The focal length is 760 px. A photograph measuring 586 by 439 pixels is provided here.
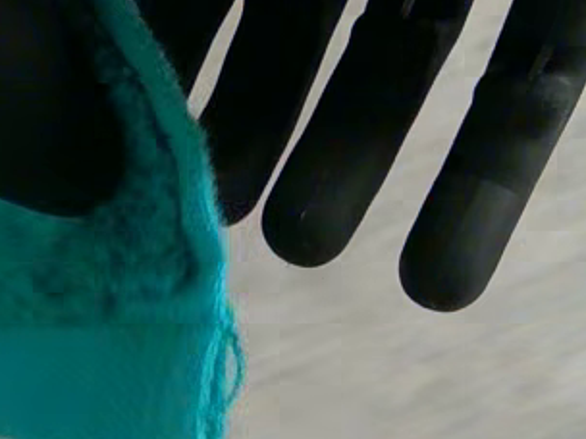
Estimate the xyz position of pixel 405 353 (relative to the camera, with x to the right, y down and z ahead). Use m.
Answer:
(0.091, 0.110, 0.624)

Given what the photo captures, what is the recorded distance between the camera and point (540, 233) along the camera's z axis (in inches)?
25.13

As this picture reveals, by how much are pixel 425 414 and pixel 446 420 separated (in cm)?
1.9

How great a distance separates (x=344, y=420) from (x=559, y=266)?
21.6cm

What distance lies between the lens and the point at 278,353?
1.987 ft

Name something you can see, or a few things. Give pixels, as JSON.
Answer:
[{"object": "towel", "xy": [6, 312]}]

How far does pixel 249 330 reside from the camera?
60.1 cm

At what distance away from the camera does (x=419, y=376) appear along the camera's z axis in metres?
0.627

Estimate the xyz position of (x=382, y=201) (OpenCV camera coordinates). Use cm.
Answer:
(6.9, -1.3, 61.4)

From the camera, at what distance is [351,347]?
0.616 metres

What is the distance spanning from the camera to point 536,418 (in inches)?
25.46

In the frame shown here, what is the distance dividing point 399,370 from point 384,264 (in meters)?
0.088

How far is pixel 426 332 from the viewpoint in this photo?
2.054 ft

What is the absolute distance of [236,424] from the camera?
1.976ft
